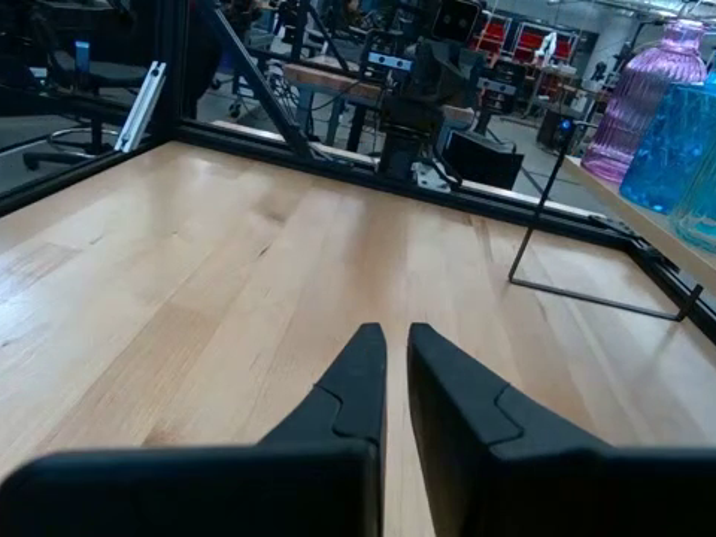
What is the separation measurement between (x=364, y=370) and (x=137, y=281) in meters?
0.356

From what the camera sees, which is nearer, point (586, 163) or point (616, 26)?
point (586, 163)

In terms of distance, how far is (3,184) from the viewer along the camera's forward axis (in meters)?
0.469

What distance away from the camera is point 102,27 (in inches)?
29.78

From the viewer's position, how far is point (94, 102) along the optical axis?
2.468 ft

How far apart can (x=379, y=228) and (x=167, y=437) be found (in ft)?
1.285

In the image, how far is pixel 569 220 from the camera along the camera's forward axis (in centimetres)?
76.6

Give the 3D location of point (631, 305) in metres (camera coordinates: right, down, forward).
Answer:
(0.318, 0.043, 0.568)

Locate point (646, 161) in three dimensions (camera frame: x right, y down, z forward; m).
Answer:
(0.211, -0.078, 0.357)

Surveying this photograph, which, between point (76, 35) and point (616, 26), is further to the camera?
point (616, 26)

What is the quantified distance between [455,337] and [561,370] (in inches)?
3.63

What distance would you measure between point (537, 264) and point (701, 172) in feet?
1.085

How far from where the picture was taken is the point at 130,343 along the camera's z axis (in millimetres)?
319

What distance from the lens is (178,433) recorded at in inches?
10.42

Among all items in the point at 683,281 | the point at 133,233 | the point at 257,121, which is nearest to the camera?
the point at 133,233

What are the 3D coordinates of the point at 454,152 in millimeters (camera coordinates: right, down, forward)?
(612, -740, 3107)

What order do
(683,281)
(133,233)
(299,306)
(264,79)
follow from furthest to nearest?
(264,79), (683,281), (133,233), (299,306)

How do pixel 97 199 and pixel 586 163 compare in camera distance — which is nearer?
pixel 586 163

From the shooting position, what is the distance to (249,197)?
1.974 feet

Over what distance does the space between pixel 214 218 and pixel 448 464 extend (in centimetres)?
49.0

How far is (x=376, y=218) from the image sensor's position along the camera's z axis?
635mm

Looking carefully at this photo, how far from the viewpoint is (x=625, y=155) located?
413 mm

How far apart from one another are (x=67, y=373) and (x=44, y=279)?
11.5cm
